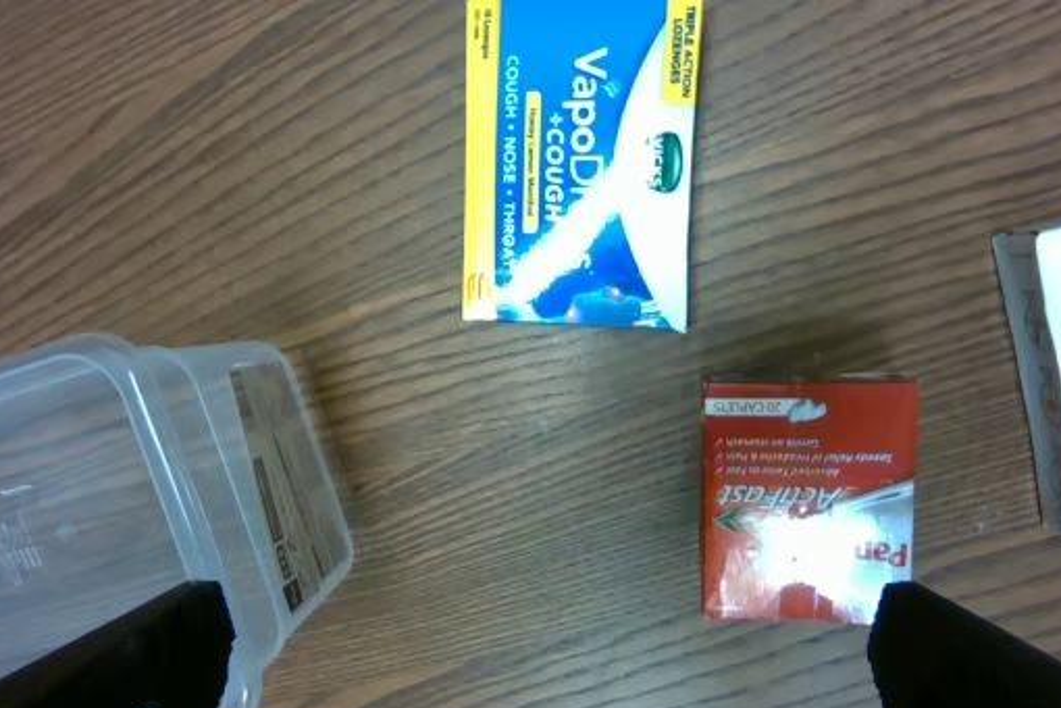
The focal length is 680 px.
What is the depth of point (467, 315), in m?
0.250
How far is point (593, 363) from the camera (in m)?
0.271
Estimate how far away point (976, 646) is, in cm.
7.2
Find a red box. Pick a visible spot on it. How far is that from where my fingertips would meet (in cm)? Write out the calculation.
Where the fingertips would meet: pixel (539, 620), depth ≈ 9.5 cm
Red box: pixel (808, 440), depth ≈ 22.8 cm
Ahead = object depth - fingertip depth = 22.8 - 9.5 = 13.3 cm
Right of the fingertips ≈ 9.1 cm
Down from the fingertips ≈ -1.2 cm
Total distance = sqrt(ahead^2 + right^2 + down^2) = sqrt(13.3^2 + 9.1^2 + (-1.2)^2) = 16.2 cm
